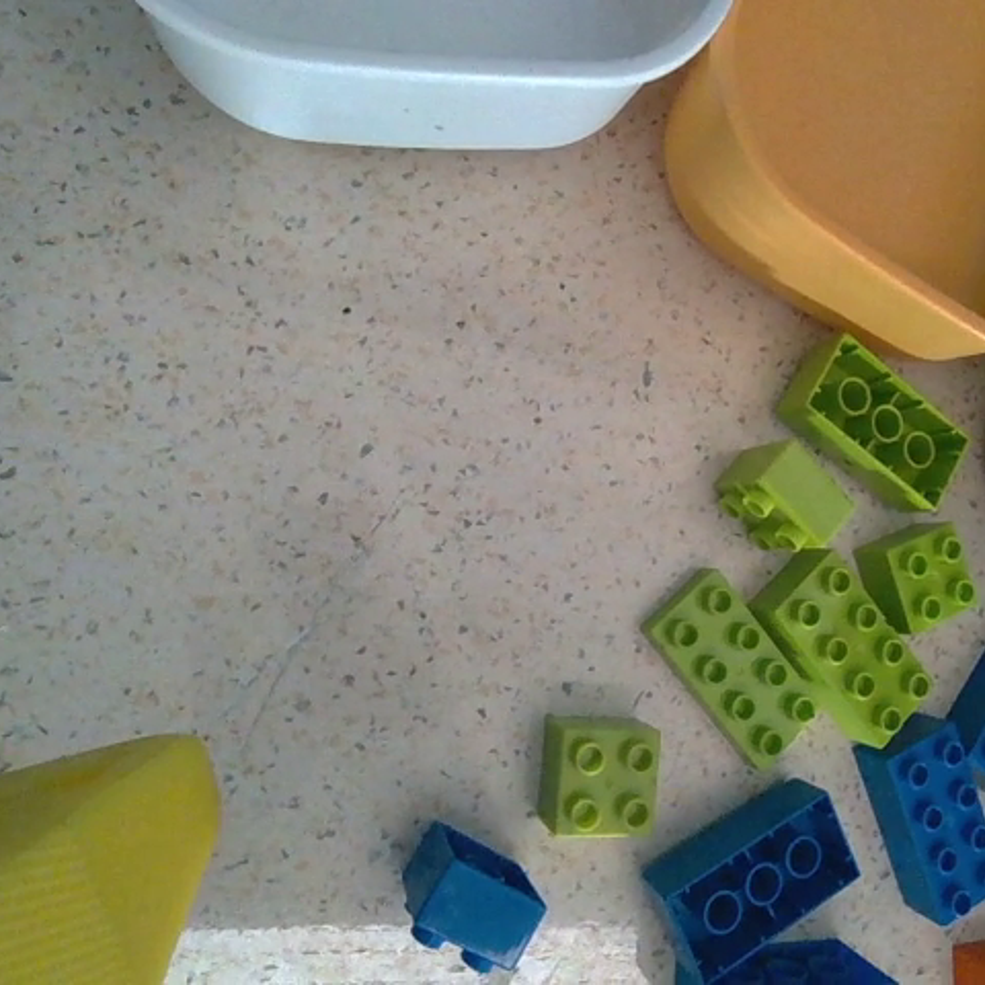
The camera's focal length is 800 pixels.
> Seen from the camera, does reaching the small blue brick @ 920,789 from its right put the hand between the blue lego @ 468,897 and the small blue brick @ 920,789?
no
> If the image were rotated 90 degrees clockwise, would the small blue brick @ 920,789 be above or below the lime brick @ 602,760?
below
